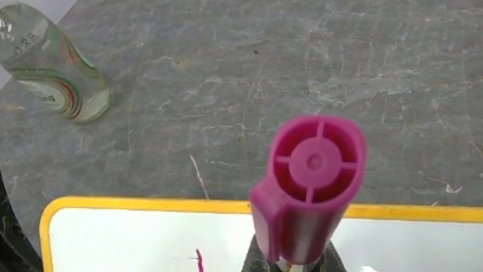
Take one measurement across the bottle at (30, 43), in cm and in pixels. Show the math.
Physical size ≈ 6.2 cm
Edges: (5, 69), (51, 23)
Size in the image = √((51 - 5)² + (69 - 23)²) = 65 px
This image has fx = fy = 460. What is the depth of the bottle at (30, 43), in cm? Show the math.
Depth = focal length · physical size / size in the image = 460 · 6.2 / 65 = 43.9 cm
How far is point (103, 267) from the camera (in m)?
0.24
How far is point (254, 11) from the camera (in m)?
0.53
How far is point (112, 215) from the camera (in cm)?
23.6
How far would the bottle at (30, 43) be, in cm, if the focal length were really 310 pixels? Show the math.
Depth = focal length · physical size / size in the image = 310 · 6.2 / 65 = 29.6 cm
